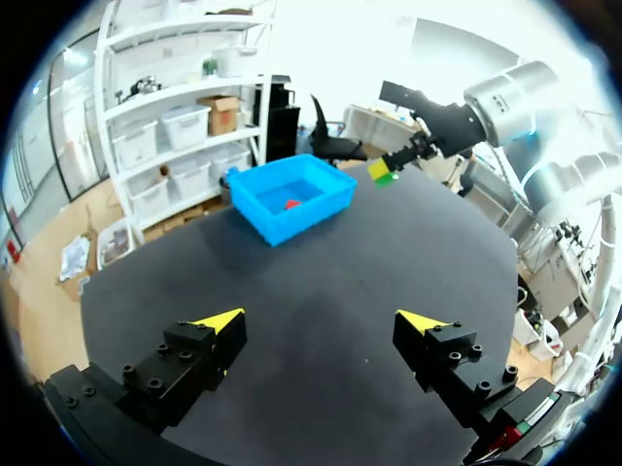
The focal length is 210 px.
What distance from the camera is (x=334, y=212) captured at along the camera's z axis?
1.494ft

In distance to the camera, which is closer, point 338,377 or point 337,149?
point 338,377

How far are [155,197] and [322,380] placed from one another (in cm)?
144.6

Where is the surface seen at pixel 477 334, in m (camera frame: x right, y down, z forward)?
(0.310, 0.190, 0.280)

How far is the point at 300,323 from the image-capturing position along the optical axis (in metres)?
0.268

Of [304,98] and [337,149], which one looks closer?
[337,149]

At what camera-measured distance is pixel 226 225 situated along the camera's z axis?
1.238ft

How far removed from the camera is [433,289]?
1.145 feet

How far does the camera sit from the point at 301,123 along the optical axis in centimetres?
208.3

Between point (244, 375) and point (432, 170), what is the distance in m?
2.127

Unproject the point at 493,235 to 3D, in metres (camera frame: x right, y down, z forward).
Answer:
(0.637, -0.009, 0.555)

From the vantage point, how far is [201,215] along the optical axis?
1374mm

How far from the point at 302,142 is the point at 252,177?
5.703ft

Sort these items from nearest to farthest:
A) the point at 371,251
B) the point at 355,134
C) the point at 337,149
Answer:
the point at 371,251 → the point at 337,149 → the point at 355,134

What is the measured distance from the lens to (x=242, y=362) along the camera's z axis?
213 mm

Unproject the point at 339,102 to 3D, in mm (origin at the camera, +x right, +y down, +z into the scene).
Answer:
(256, -1755, 2232)

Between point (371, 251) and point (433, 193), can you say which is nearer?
point (371, 251)

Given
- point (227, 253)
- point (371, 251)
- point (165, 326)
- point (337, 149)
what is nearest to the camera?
point (165, 326)

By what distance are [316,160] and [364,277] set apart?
0.308 metres

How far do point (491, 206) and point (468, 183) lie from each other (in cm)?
86.0

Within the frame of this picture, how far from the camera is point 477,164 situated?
205.0 cm

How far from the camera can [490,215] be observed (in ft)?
7.137

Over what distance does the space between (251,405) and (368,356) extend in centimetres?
17.1
